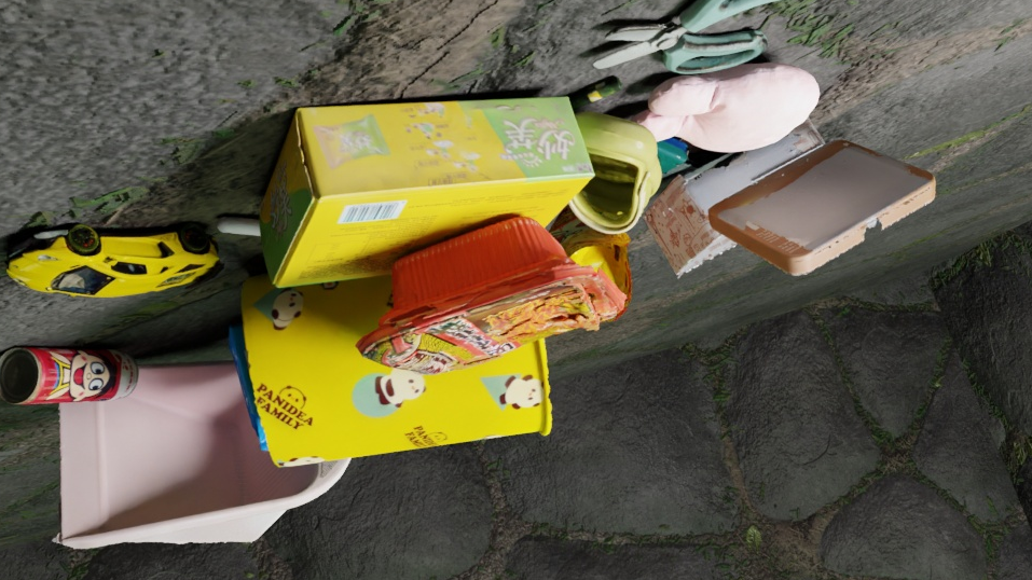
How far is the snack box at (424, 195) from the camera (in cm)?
73.1
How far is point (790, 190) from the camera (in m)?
0.92
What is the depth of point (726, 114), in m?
0.80
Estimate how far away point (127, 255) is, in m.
0.72
